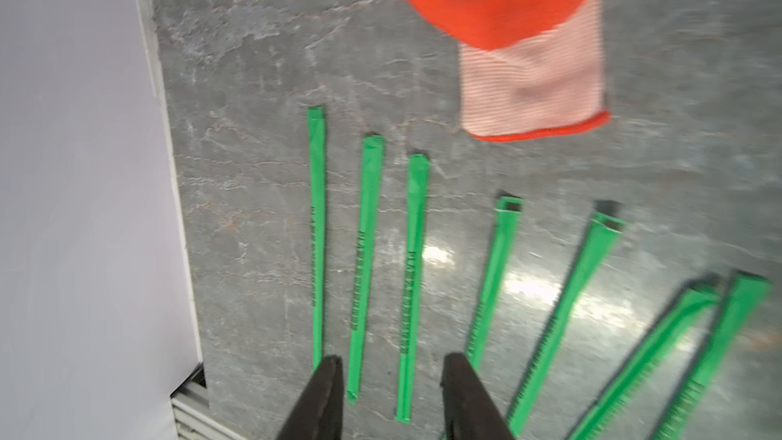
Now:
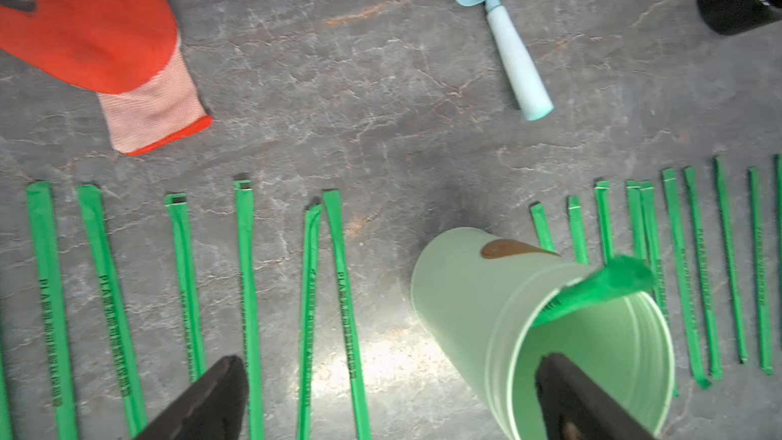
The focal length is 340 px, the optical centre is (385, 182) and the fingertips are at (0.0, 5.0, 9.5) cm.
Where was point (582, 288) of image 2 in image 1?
out of view
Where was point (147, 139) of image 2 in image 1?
[507, 125]
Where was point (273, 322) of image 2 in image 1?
[567, 374]
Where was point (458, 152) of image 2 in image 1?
out of view
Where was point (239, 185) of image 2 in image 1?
[602, 218]
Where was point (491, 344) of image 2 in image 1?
out of view
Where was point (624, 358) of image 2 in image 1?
out of view
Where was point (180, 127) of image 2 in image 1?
[559, 122]
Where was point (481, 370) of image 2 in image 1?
out of view
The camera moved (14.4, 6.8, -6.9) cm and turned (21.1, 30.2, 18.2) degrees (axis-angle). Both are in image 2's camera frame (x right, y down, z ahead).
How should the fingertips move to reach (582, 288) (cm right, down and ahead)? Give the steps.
In image 1: out of view, so can't triangulate
Depth ≈ 14.9 cm
Right of the camera ≈ 8.6 cm
Down from the camera ≈ 4.4 cm
From the fingertips = (right, down, depth) - fingertips = (8.6, 4.4, 14.9) - (0.0, 5.0, 9.5) = (8.6, -0.6, 5.4) cm
Between the fingers? no
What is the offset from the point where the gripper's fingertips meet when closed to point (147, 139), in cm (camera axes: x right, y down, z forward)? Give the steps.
In image 1: (507, 125)
Lens distortion: small
With the camera's turn undone = (507, 125) rotated by (-21.1, -30.2, -18.2) degrees = (320, 247)
Parallax in x = 320 - 147 = 173 px
Pixels from centre = 320 - 385 = -65 px
Depth = (focal length * move right - pixels from centre * move ahead) / parallax = (340 * 14.4 - (-65) * (-6.9)) / 173 = (4896 - 448.5) / 173 = 4447.5 / 173 = 25.7 cm
Right of the camera ≈ -18.0 cm
Down from the camera ≈ -3.0 cm
From the fingertips = (right, down, depth) - fingertips = (-18.0, -3.0, 25.7) - (0.0, 5.0, 9.5) = (-18.0, -8.0, 16.2) cm
Between the fingers? no
